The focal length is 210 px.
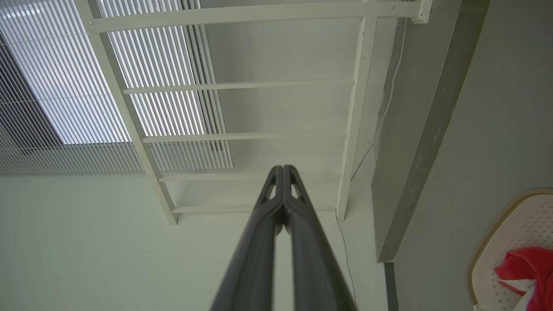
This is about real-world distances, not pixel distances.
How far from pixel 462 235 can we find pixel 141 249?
1.329m

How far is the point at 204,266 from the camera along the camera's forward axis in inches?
40.07

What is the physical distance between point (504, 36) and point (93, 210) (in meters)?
1.765

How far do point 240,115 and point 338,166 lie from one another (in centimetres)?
57.3

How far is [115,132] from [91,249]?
62.7 cm

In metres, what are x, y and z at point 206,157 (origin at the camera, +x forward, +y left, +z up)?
(1.050, 0.344, -0.019)

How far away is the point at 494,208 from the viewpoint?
18.66 inches

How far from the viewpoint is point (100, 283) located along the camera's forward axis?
1.011m

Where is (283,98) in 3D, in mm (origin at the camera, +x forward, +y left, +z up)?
(984, -35, 257)

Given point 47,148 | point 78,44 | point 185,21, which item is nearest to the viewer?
point 185,21

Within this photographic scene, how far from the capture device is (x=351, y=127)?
772 mm

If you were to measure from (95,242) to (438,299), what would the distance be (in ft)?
5.085

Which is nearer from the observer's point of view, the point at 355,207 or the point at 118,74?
the point at 118,74

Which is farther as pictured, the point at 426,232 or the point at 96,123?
the point at 96,123

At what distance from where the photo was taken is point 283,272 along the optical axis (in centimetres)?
96.5

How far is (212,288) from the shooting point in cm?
96.1

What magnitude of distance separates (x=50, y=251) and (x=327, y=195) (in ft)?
4.954

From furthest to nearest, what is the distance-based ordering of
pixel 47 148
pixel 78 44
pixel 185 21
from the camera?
pixel 47 148, pixel 78 44, pixel 185 21

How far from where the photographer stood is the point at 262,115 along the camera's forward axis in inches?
40.57

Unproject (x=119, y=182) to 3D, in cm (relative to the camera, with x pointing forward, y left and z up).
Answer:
(119.2, 89.5, -16.5)

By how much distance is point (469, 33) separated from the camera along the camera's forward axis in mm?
488

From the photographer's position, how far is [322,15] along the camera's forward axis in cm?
59.9
